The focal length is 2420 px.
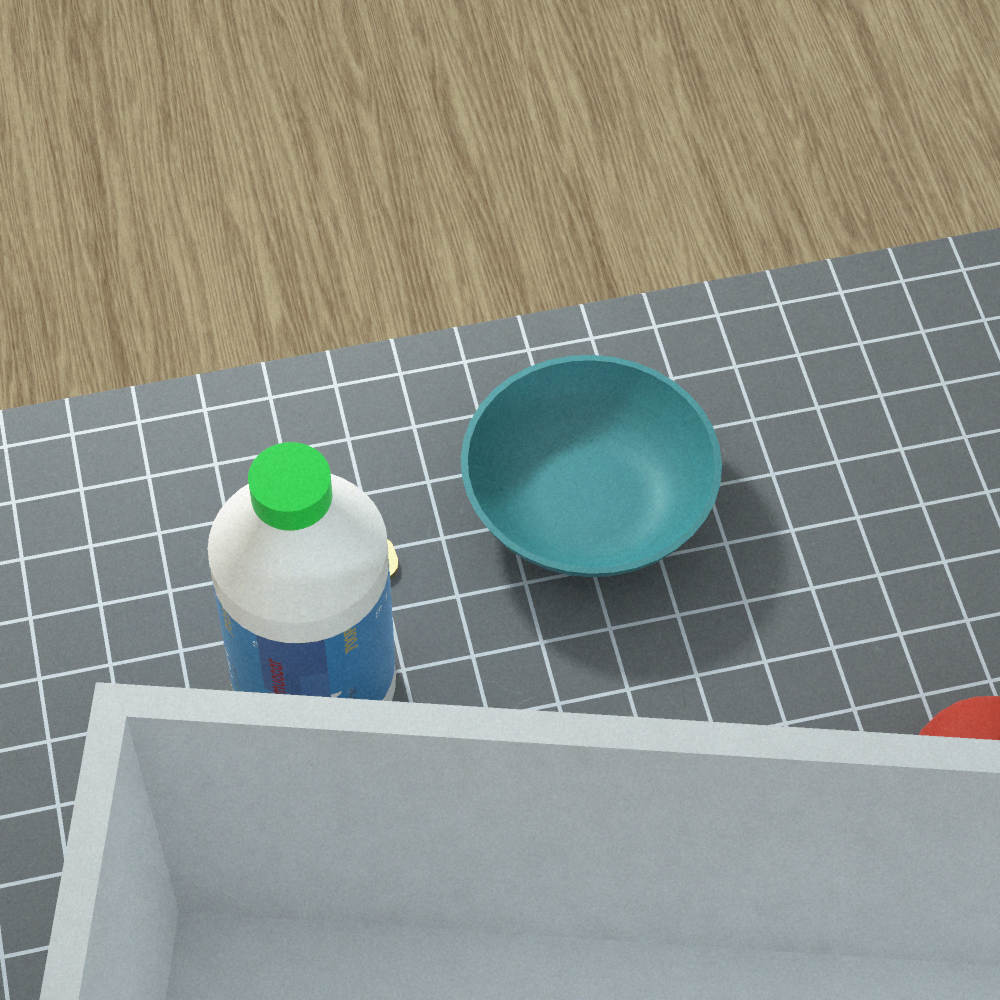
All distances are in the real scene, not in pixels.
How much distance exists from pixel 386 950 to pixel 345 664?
0.113 m

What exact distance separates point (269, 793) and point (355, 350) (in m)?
0.301

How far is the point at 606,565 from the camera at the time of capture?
102.6 cm

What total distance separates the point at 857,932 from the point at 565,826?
13.8 centimetres

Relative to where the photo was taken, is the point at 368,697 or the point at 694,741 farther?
the point at 368,697

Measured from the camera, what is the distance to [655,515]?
3.437 ft

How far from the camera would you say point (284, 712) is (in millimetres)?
810

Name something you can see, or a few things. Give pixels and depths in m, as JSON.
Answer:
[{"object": "bowl", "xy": [591, 465], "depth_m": 1.062}]

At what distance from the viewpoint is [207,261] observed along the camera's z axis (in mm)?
2192

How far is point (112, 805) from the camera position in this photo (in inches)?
31.25

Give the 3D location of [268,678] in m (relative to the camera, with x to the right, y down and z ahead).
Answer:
(-0.090, 0.070, 0.941)

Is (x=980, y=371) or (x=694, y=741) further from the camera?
(x=980, y=371)

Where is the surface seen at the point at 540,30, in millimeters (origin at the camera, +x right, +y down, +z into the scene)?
(39, -456, 2346)

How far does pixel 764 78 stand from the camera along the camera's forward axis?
91.13 inches

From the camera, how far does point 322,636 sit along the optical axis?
2.987 ft

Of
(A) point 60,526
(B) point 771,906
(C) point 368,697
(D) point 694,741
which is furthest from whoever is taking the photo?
(A) point 60,526

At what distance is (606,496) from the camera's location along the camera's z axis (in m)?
1.053

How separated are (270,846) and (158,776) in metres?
0.064
